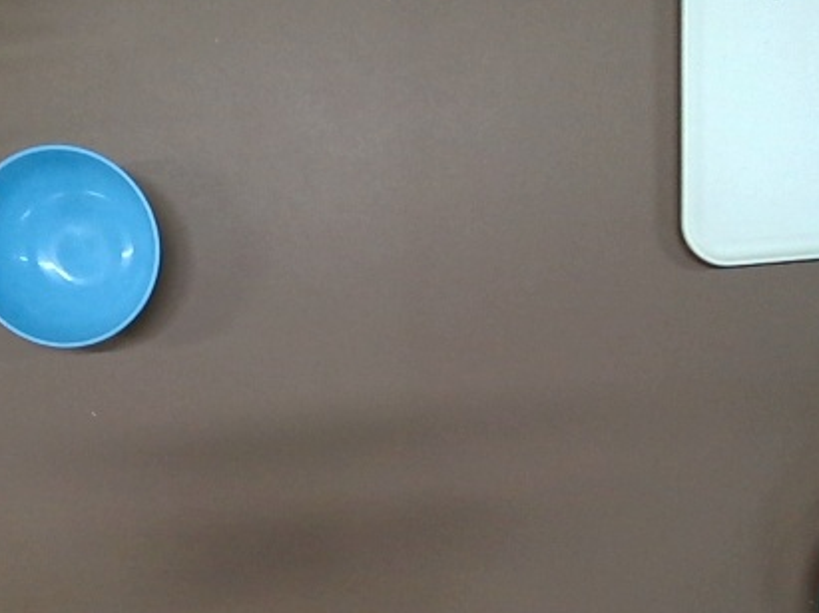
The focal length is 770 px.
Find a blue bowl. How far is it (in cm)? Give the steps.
Position in the image: (62, 251)
Opposite edges: (62, 146), (62, 347)
Span in the image = 347 - 146 = 201 px
True span ~ 13.6 cm
Depth = focal length * true span / span in the image = 770 * 13.6 / 201 = 52.1 cm
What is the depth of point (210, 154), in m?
0.555
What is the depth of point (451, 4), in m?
0.531
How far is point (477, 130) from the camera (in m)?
0.546
